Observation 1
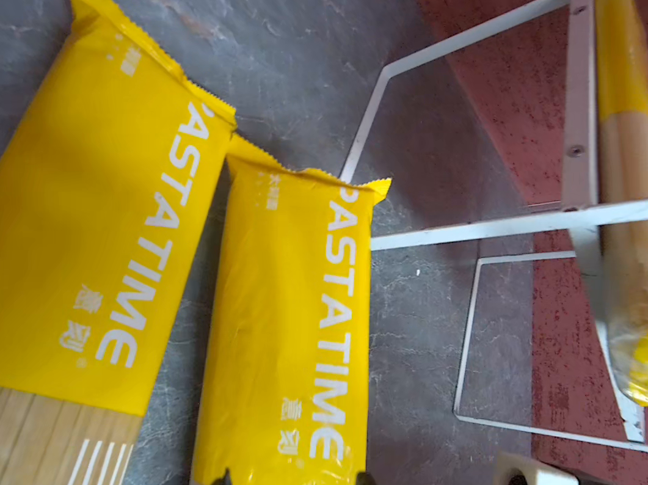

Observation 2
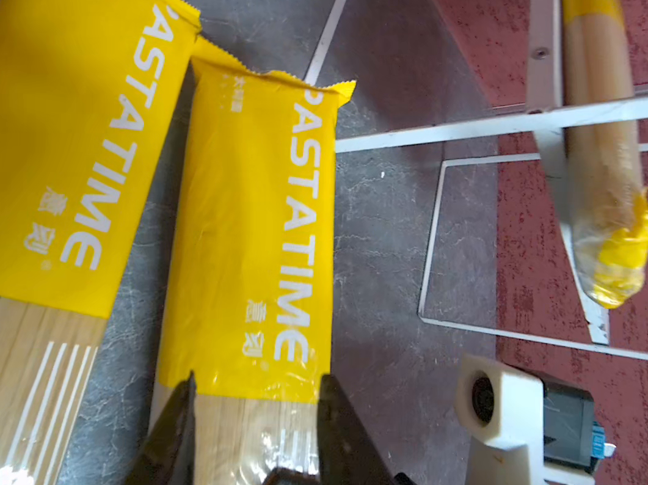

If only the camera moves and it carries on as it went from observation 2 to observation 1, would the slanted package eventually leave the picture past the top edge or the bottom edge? The bottom edge.
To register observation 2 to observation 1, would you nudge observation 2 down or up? Down.
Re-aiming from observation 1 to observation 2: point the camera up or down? Down.
